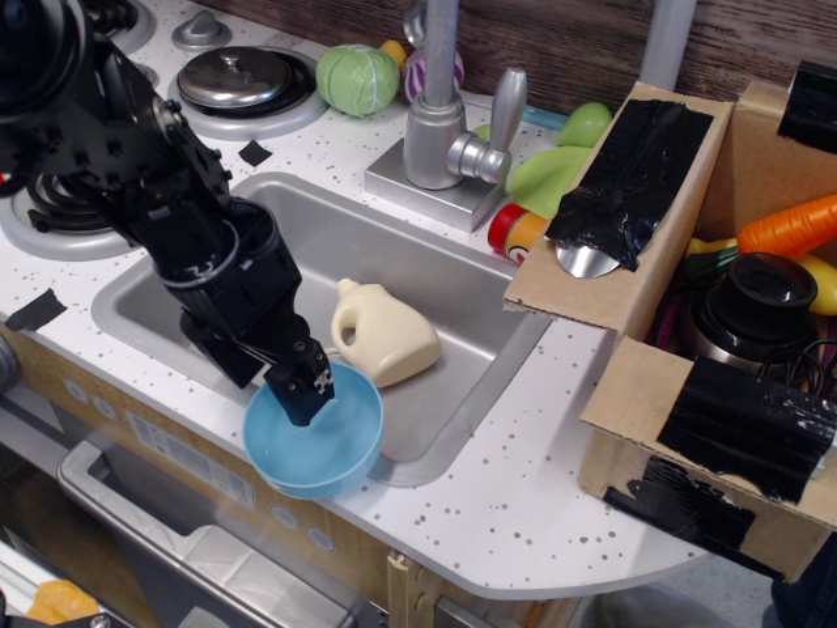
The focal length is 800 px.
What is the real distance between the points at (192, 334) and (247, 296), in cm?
5.7
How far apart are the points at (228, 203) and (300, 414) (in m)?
0.115
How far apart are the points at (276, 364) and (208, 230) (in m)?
0.077
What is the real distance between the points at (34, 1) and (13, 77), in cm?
2.3
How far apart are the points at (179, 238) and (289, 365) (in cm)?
8.0
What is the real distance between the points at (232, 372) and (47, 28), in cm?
24.3
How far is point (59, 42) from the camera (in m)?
0.220
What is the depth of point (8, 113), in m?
0.224
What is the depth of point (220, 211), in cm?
33.5
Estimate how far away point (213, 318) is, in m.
0.372
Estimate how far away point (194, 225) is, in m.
0.327
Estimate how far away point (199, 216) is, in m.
0.325
